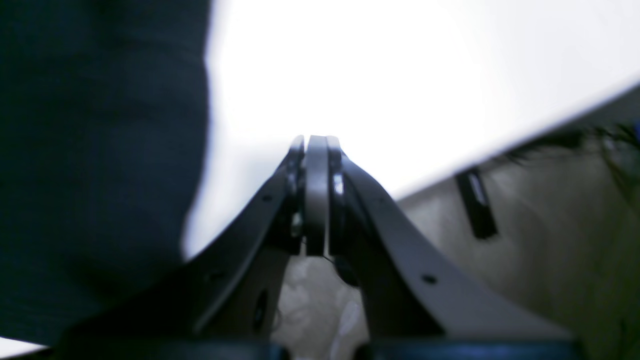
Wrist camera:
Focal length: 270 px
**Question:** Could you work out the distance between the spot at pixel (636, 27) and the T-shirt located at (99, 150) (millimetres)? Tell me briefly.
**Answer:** distance from the spot at pixel (636, 27) to the T-shirt located at (99, 150) is roughly 401 mm

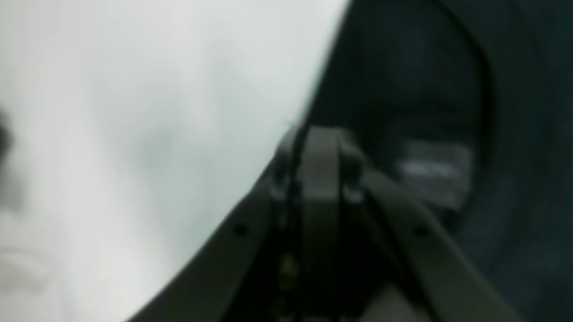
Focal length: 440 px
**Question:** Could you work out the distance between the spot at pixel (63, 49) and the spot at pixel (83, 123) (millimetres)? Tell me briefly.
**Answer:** distance from the spot at pixel (63, 49) to the spot at pixel (83, 123) is roughly 50 mm

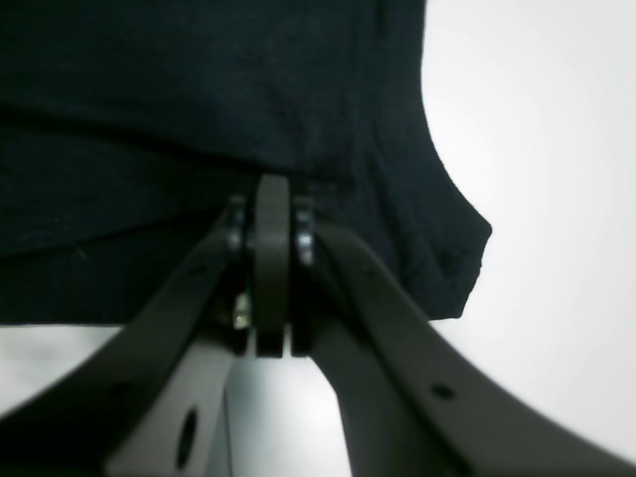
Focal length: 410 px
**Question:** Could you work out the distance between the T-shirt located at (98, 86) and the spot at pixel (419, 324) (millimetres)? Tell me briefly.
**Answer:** distance from the T-shirt located at (98, 86) to the spot at pixel (419, 324) is roughly 171 mm

